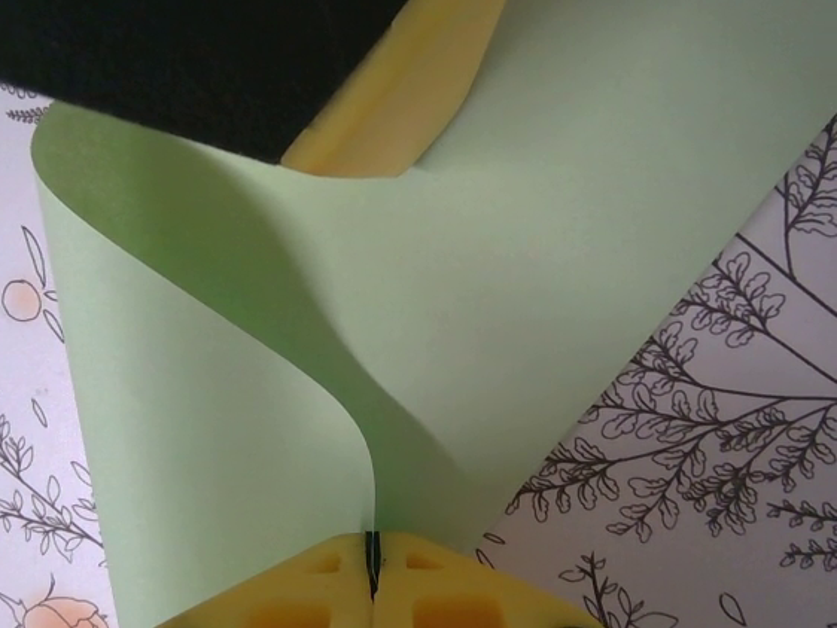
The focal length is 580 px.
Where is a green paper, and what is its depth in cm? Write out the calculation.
Pixel: (431, 319)
Opposite edges: (73, 380), (754, 207)
Apparent size = √((754 - 73)² + (380 - 207)²) = 703 px
True size ≈ 11.5 cm
Depth = focal length × true size / apparent size = 580 × 11.5 / 703 = 9.5 cm
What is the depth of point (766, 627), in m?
0.089
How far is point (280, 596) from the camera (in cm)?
7.1
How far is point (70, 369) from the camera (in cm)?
10.8
